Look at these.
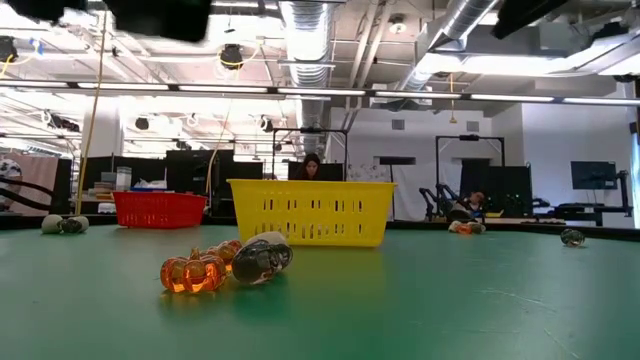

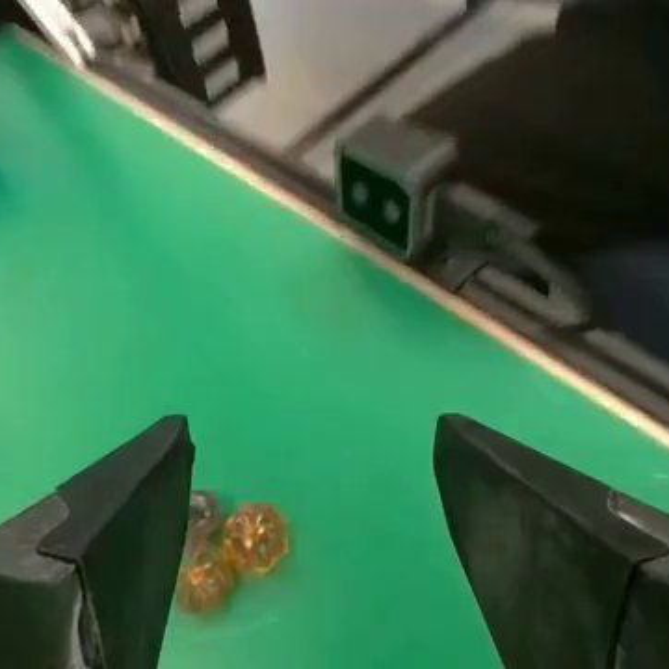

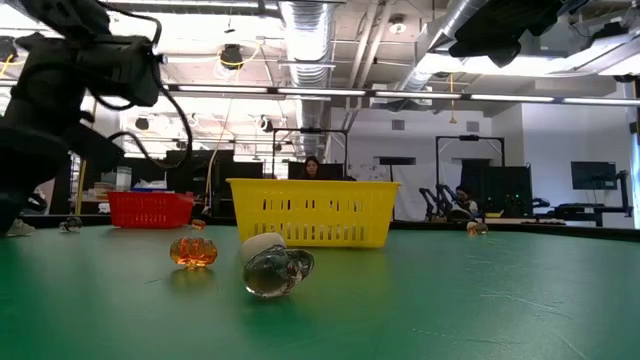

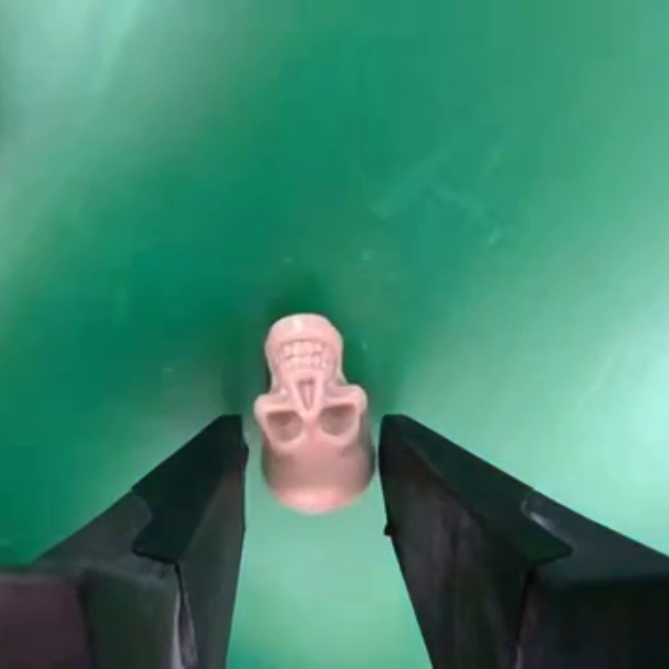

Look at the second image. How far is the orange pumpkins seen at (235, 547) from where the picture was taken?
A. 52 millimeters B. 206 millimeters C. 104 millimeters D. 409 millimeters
B
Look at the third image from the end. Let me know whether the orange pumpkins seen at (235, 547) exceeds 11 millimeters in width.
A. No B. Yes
B
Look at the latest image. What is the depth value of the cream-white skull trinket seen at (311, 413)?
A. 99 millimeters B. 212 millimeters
A
